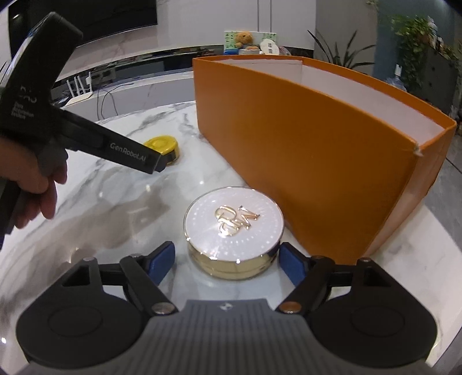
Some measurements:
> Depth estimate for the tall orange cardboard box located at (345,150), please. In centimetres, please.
Close to 9.8 cm.
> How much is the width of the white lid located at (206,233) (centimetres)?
6.3 cm
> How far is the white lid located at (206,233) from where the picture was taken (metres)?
Somewhere near 0.128 m.
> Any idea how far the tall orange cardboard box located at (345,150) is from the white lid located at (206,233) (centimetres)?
Around 9.2 cm, point to point.
